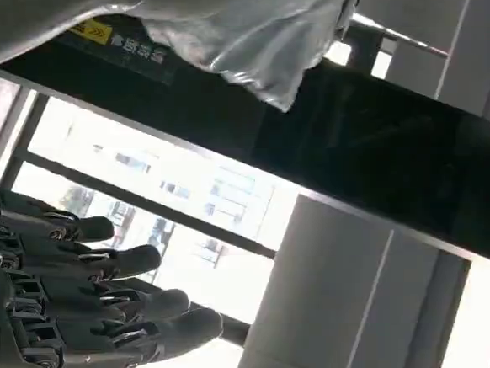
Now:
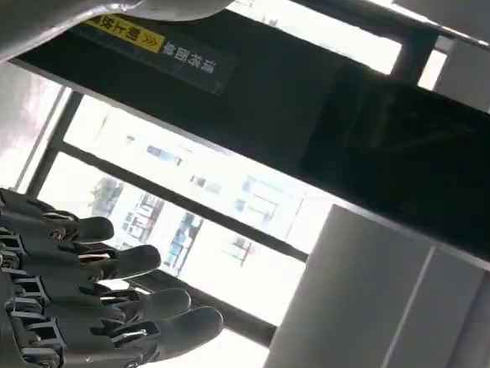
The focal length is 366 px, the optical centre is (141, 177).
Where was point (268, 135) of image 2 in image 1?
[223, 125]
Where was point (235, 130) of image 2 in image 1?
[189, 121]
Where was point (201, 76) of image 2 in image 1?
[151, 66]
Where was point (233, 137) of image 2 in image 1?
[188, 129]
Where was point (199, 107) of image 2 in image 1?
[152, 99]
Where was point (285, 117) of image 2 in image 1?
[240, 106]
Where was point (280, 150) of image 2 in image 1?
[236, 140]
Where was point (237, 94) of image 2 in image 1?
[190, 85]
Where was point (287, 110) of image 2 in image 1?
[241, 99]
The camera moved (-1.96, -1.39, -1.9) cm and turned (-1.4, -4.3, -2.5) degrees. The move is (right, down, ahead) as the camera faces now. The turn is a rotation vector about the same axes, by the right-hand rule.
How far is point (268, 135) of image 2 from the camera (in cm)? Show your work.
In image 1: (223, 125)
Lens distortion: small
With the camera's turn undone = (223, 125) rotated by (1.4, 4.3, 2.5) degrees = (255, 119)
Disparity in y = 119 - 135 = -16 px
Pixels from centre = 119 - 177 = -58 px
Depth = (focal length * move down - pixels from centre * move ahead) / disparity = (366 * (-1.39) - (-58) * (-1.9)) / (-16) = (-508.74 - 110.2) / (-16) = -618.94 / (-16) = 38.7 cm
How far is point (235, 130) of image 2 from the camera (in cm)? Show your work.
In image 1: (189, 121)
Lens distortion: small
With the camera's turn undone = (189, 121) rotated by (1.4, 4.3, 2.5) degrees = (220, 114)
Disparity in y = 114 - 130 = -16 px
Pixels from centre = 114 - 177 = -63 px
Depth = (focal length * move down - pixels from centre * move ahead) / disparity = (366 * (-1.39) - (-63) * (-1.9)) / (-16) = (-508.74 - 119.7) / (-16) = -628.44 / (-16) = 39.3 cm
